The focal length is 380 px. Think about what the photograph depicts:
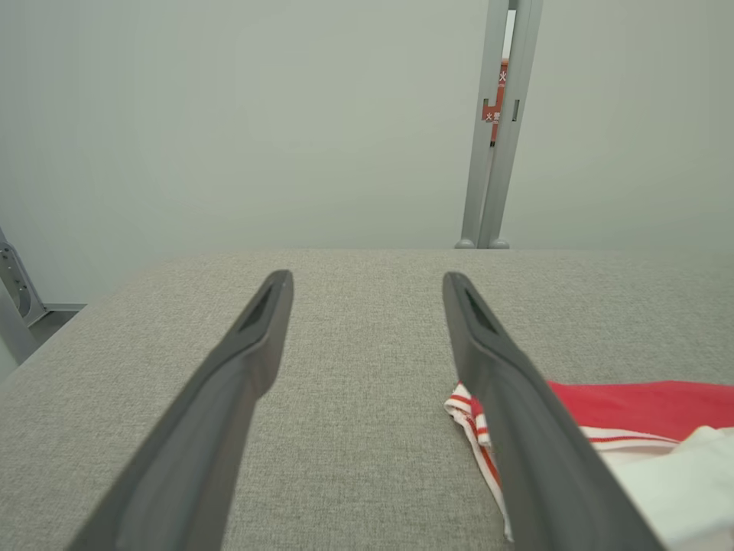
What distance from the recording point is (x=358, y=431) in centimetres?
22.6

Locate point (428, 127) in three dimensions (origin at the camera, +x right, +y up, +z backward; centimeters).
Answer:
(10.9, 26.0, -64.6)

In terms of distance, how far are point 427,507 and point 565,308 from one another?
215mm

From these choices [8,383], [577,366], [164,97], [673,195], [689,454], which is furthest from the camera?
[673,195]

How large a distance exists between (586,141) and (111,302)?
2.489 ft

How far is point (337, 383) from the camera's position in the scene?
25.8 cm

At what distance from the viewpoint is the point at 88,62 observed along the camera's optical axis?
589 millimetres

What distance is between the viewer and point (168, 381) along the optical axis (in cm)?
26.5

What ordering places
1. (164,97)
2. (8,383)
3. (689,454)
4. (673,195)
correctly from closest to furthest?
(689,454) → (8,383) → (164,97) → (673,195)

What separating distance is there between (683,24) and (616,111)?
0.152m

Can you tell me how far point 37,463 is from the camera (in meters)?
0.213

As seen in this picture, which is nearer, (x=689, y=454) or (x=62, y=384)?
(x=689, y=454)

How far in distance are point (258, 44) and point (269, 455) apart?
2.014ft

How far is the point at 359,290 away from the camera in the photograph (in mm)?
356

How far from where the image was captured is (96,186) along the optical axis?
0.702m

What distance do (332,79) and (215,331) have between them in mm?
483

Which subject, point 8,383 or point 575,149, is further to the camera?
point 575,149

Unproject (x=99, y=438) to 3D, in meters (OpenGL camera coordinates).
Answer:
(-0.168, -0.103, -0.226)

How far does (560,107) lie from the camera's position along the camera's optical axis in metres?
0.625

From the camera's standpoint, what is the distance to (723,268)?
0.402m

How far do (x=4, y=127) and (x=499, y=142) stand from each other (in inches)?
36.16

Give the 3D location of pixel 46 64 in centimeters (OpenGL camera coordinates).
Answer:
(-55.1, 36.2, -58.9)

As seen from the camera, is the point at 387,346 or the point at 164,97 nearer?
the point at 387,346
